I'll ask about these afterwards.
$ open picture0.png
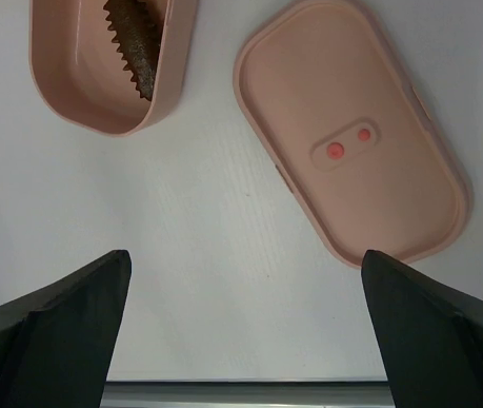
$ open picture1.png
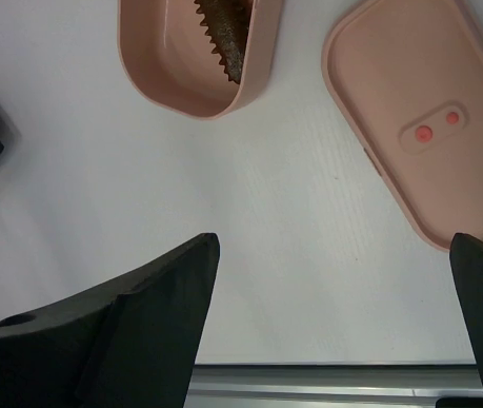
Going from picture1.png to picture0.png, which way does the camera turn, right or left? right
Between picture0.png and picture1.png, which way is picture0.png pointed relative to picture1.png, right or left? right
